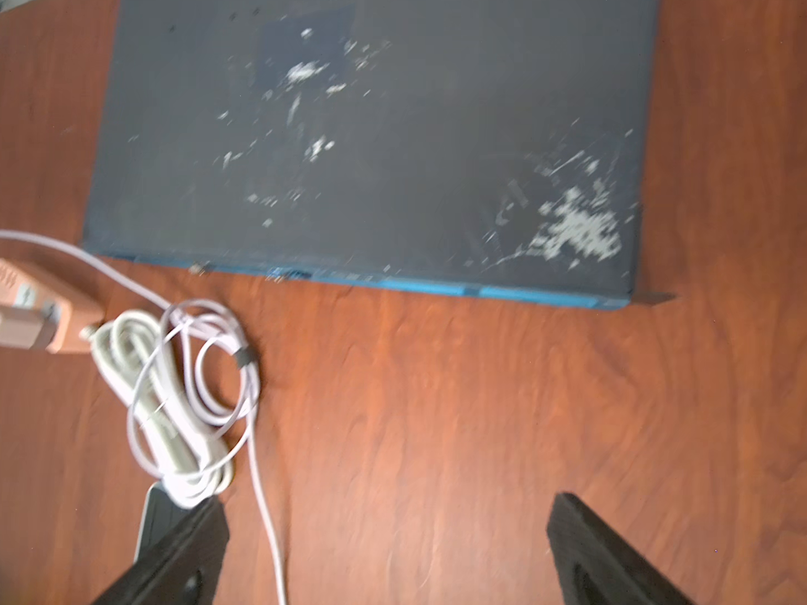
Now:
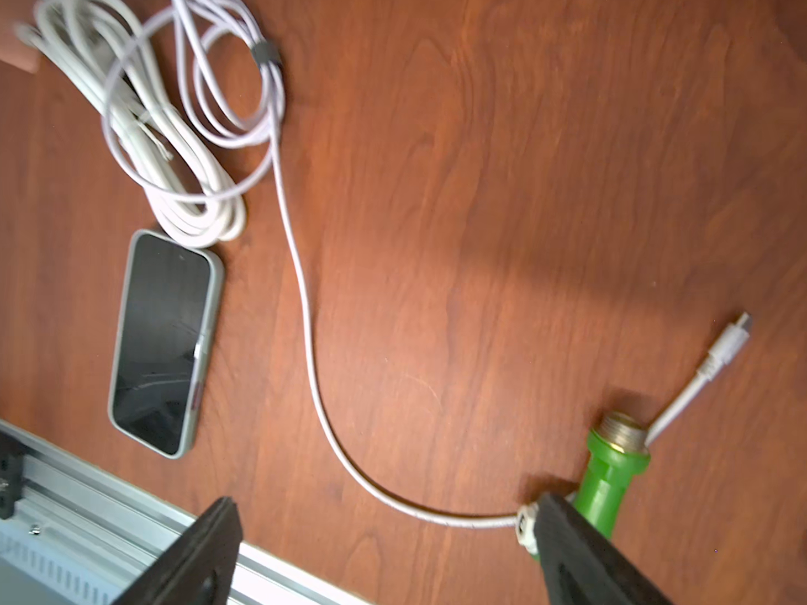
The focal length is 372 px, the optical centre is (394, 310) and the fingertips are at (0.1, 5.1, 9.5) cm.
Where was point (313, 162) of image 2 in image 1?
[281, 430]
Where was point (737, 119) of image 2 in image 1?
[582, 417]
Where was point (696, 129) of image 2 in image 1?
[554, 423]
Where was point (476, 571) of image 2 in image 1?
out of view
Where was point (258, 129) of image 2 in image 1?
[240, 410]
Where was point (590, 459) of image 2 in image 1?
out of view
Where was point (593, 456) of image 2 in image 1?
out of view
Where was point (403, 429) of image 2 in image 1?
out of view
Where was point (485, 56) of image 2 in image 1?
[396, 359]
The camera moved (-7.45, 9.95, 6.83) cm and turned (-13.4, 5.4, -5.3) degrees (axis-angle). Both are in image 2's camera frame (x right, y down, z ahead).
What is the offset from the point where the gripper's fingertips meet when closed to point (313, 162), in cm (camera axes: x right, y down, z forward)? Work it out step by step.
In image 1: (281, 430)
Lens distortion: small, but non-square pixels can throw off triangulation
Estimated depth ≈ 23.8 cm
Right of the camera ≈ -5.1 cm
Down from the camera ≈ -8.8 cm
Offset = (right, down, depth) - fingertips = (-5.1, -8.8, 23.8) - (0.1, 5.1, 9.5) = (-5.2, -13.9, 14.3) cm
Would the fingertips close on that exact spot? no
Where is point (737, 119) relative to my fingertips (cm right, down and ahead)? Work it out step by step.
In image 1: (582, 417)
Lens distortion: small, but non-square pixels can throw off triangulation
Estimated depth ≈ 17.7 cm
Right of the camera ≈ 16.4 cm
Down from the camera ≈ -8.5 cm
Offset = (right, down, depth) - fingertips = (16.4, -8.5, 17.7) - (0.1, 5.1, 9.5) = (16.3, -13.6, 8.2) cm
Would the fingertips close on that exact spot? no
